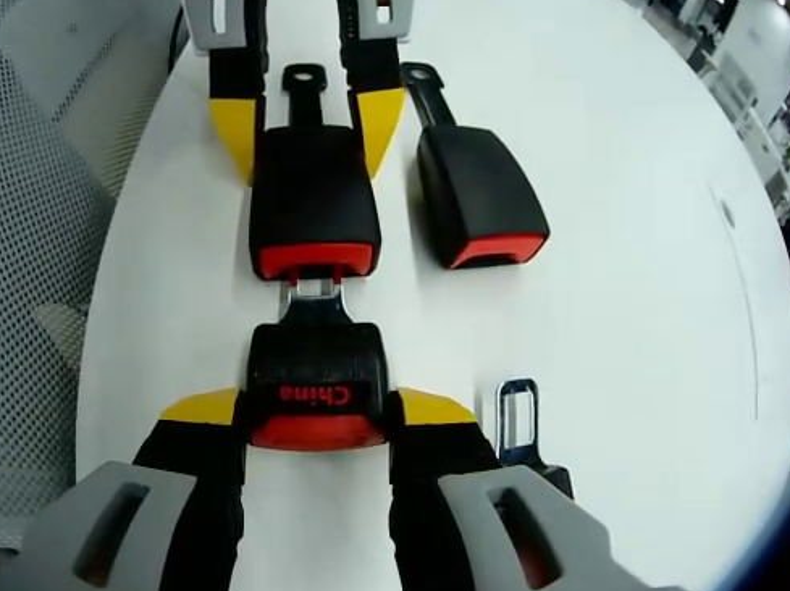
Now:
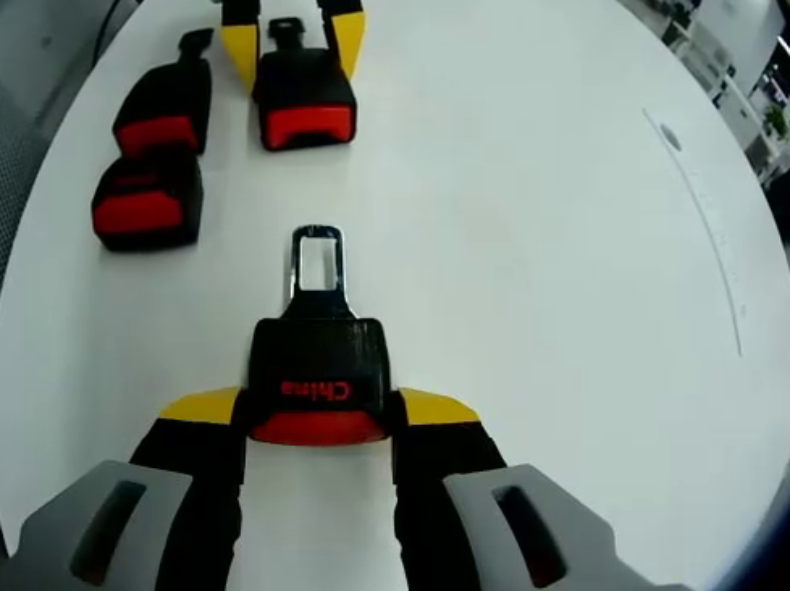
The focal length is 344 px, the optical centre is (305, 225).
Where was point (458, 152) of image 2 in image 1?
[596, 264]
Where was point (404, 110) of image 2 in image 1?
[552, 211]
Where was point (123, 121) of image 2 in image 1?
[266, 226]
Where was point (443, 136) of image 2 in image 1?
[584, 245]
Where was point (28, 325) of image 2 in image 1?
hidden
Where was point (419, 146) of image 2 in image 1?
[568, 259]
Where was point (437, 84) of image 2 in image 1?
[571, 175]
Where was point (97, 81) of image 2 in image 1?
[172, 115]
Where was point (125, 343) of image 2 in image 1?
[286, 503]
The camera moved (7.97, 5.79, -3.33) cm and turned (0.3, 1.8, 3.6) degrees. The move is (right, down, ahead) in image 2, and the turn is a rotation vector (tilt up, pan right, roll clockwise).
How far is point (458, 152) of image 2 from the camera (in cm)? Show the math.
Match in image 1: (596, 264)
Lens distortion: too large to triangulate
Estimated depth: about 19.1 cm
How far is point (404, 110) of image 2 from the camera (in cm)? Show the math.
Match in image 1: (552, 211)
Lens distortion: too large to triangulate
Estimated depth: about 20.8 cm
